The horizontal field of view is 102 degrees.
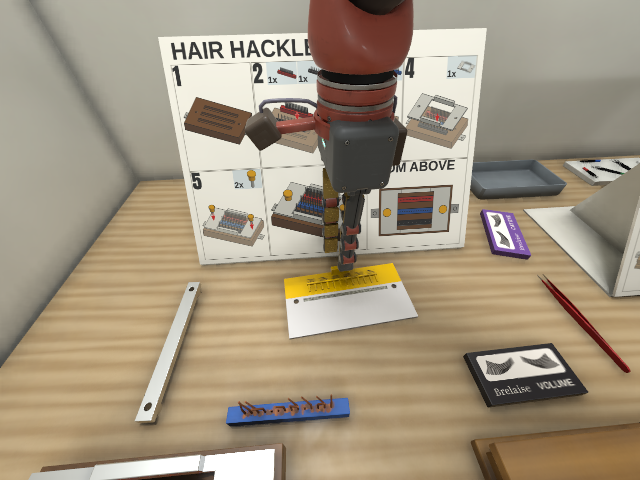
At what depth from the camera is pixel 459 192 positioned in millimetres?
393

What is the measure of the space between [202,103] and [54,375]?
0.368 m

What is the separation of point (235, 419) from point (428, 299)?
27.1 cm

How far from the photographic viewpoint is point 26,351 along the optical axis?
0.313 metres

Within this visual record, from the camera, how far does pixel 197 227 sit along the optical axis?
38.3 centimetres

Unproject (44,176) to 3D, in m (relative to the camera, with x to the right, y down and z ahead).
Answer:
(-0.403, -0.093, 0.377)

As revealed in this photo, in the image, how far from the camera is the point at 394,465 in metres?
0.235

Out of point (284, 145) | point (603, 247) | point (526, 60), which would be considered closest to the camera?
point (284, 145)

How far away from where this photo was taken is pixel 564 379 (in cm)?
27.4

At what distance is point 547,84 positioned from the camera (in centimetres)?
50.6

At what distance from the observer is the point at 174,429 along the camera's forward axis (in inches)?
10.10

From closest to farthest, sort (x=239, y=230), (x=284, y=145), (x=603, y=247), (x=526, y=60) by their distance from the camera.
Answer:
(x=284, y=145) < (x=239, y=230) < (x=603, y=247) < (x=526, y=60)

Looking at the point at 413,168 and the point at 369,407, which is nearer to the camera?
the point at 369,407

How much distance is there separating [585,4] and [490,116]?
0.624 ft

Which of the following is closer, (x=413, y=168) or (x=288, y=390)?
(x=288, y=390)

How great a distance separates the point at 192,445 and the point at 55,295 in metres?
0.307

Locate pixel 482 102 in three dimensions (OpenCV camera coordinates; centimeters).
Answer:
(32.8, -27.8, 52.1)

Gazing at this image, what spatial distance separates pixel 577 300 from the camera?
35.2 centimetres

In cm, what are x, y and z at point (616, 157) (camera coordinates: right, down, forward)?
(71.9, -20.0, 62.5)

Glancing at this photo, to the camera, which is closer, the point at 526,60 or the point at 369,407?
the point at 369,407

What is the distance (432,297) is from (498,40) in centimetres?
46.3

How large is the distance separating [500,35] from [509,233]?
1.121 feet

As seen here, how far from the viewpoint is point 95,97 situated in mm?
462
